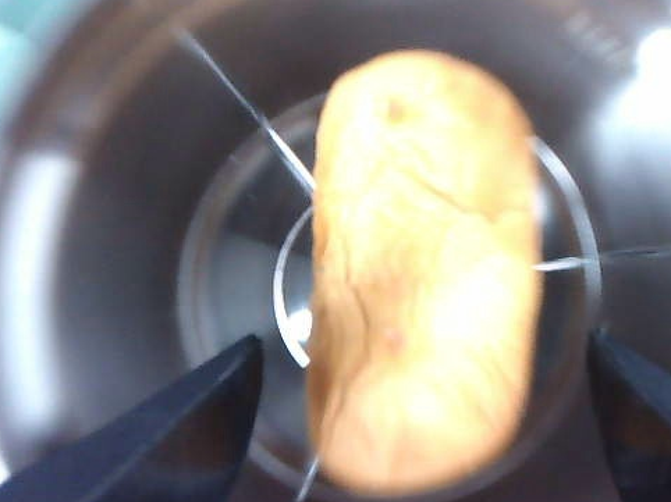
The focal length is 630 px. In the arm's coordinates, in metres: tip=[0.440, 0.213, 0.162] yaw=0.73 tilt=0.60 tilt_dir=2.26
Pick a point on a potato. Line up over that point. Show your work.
Potato: pixel (428, 296)
Spot straight below the gripper: (429, 354)
Gap right in the image: about -0.001 m
Gap up in the image: about 0.011 m
Image right, in the arm's axes = (cos(yaw), sin(yaw)) = (cos(0.73), sin(0.73)) = (0.745, 0.667)
Image up, in the arm's axes = (-sin(yaw), cos(yaw)) = (-0.667, 0.745)
Move = gap right * image right + gap up * image up = -0.001 * (0.745, 0.667) + 0.011 * (-0.667, 0.745) = (-0.008, 0.008) m
Target = tip + move = (0.440, 0.213) + (-0.008, 0.008) = (0.432, 0.221) m
Length of the move = sqrt((-0.008)^2 + 0.008^2) = 0.011 m
Lined up to begin with (within 0.02 m)? 0.011 < 0.02, so yes
